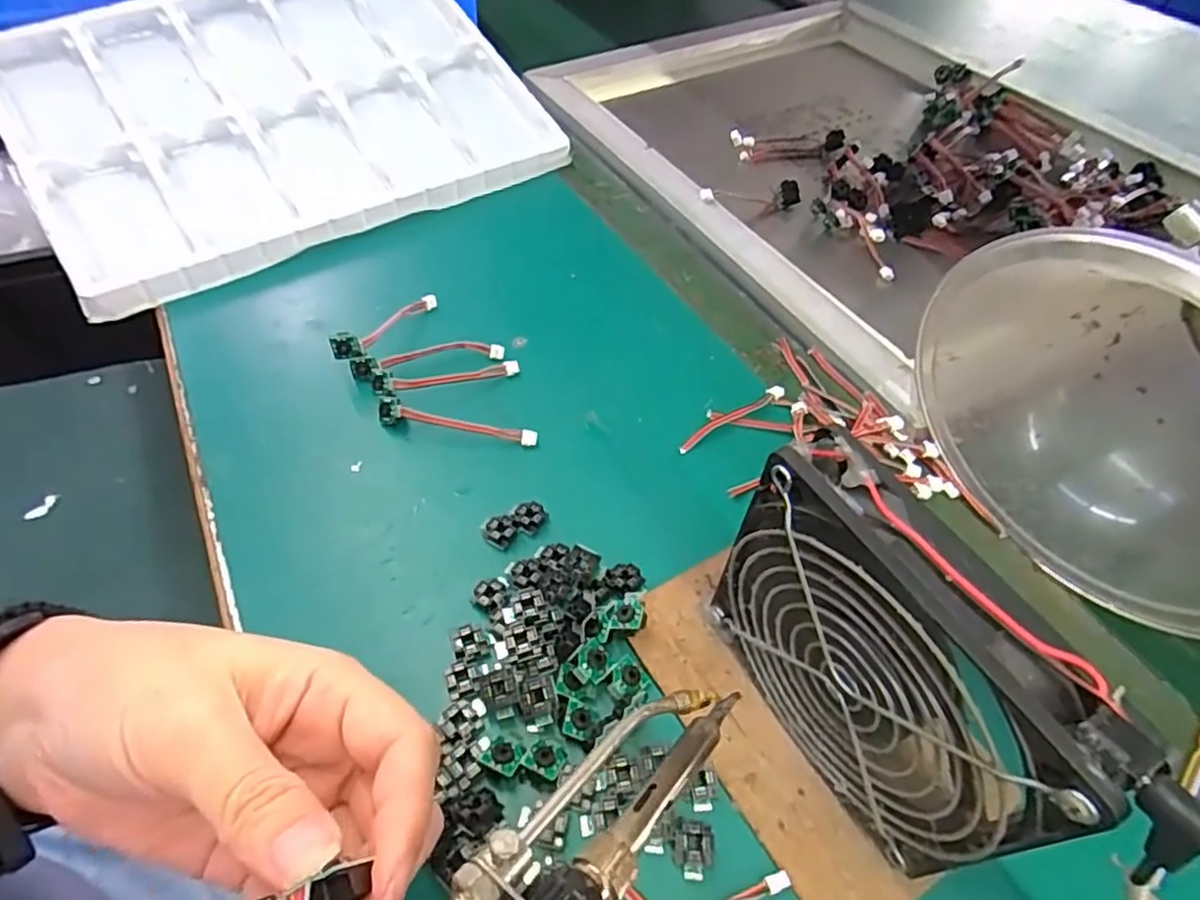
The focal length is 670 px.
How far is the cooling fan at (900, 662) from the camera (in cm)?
22.4
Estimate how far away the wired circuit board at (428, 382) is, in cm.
38.3
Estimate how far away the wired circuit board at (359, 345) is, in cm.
40.8
